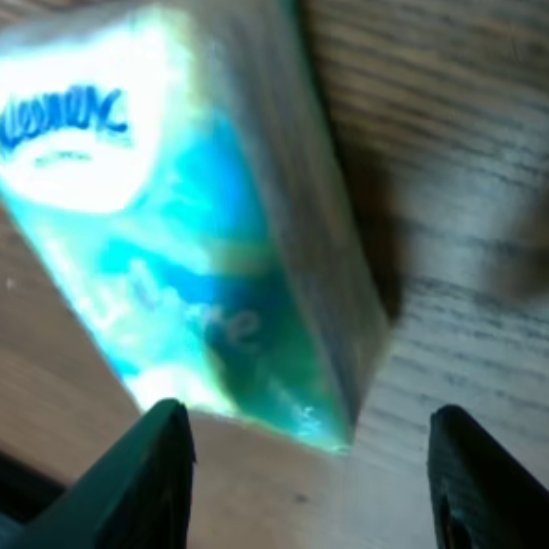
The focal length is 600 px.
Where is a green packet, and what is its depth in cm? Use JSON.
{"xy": [139, 126], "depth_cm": 7.5}
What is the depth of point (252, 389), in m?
0.093
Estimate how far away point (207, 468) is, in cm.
18.3
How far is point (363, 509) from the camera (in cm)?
16.0
